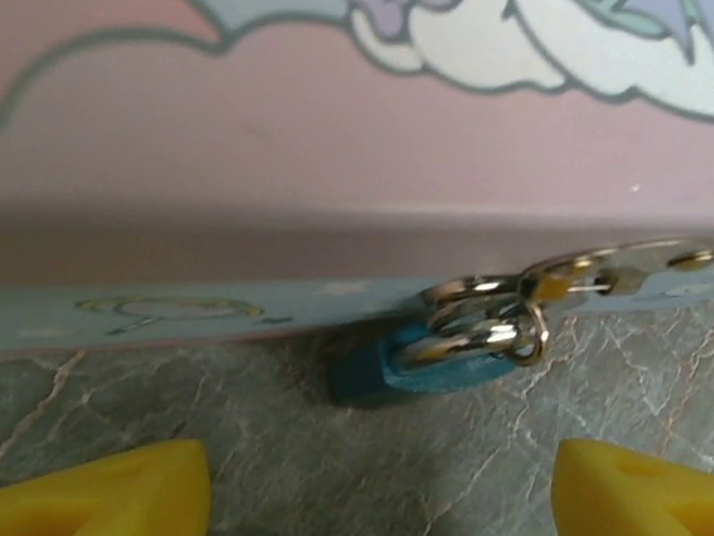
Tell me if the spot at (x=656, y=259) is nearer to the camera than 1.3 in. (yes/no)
No

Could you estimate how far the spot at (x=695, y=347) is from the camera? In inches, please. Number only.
5.6

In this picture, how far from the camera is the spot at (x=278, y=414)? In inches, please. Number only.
4.1

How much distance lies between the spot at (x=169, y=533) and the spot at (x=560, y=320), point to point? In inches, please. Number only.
3.5

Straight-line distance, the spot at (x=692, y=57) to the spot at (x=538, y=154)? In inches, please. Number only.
0.9

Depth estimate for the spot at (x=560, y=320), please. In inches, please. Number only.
5.1

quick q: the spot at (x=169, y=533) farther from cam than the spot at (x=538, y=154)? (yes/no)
Yes

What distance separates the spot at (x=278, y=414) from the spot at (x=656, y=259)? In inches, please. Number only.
2.6

